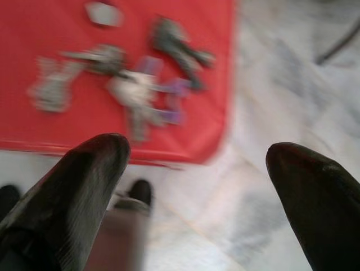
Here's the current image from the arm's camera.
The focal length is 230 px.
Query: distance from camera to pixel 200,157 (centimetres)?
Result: That's 21.4 centimetres.
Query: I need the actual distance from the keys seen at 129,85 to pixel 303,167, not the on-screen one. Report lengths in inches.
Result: Best guess: 6.1 inches.
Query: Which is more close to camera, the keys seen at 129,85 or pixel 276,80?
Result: The keys seen at 129,85 is closer.
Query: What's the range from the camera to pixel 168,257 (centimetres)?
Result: 62.2 centimetres from the camera.
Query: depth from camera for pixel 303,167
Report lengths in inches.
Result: The depth is 2.9 inches.
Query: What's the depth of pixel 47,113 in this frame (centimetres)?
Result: It's roughly 19.5 centimetres from the lens.
